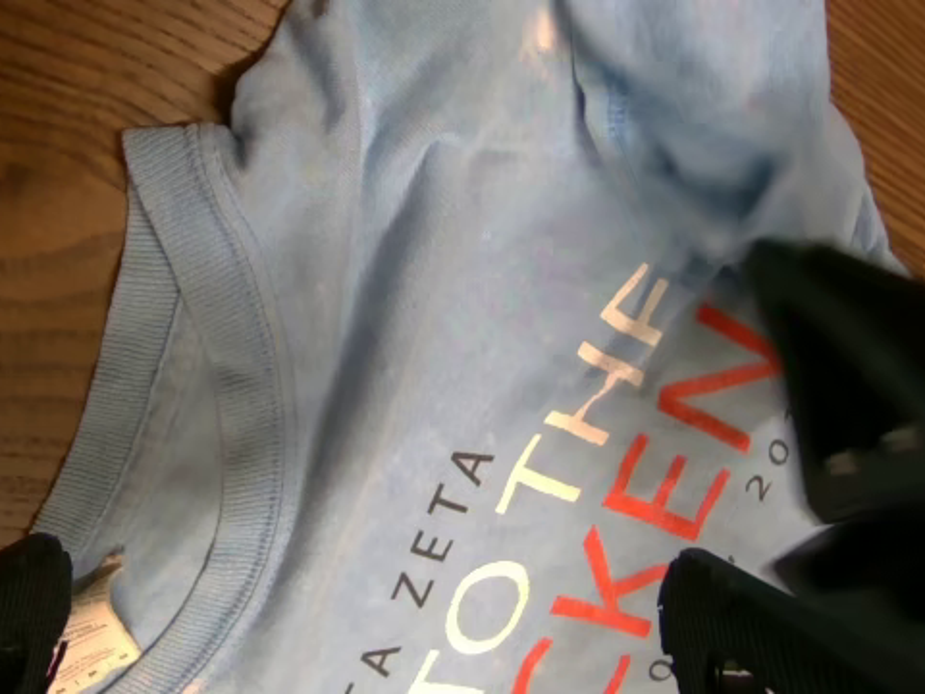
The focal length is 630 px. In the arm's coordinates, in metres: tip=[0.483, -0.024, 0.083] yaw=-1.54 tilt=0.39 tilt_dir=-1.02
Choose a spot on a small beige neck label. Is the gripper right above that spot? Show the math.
Small beige neck label: at (105, 648)
Going straight down, the gripper lands at: (262, 390)
Gap right in the image ≈ -0.048 m
Gap up in the image ≈ -0.072 m
Image right, in the arm's axes = (cos(yaw), sin(yaw)) = (cos(-1.54), sin(-1.54)) = (0.031, -1.000)
Image up, in the arm's axes = (-sin(yaw), cos(yaw)) = (1.000, 0.031)
Move = gap right × image right + gap up × image up = -0.048 × (0.031, -1.000) + (-0.072) × (1.000, 0.031) = (-0.073, 0.046) m
New position = tip + move = (0.483, -0.024) + (-0.073, 0.046) = (0.410, 0.022) m
Distance to move = √((-0.073)² + 0.046²) = 0.086 m
Lined up (within 0.02 m)? 0.086 ≥ 0.02, so no
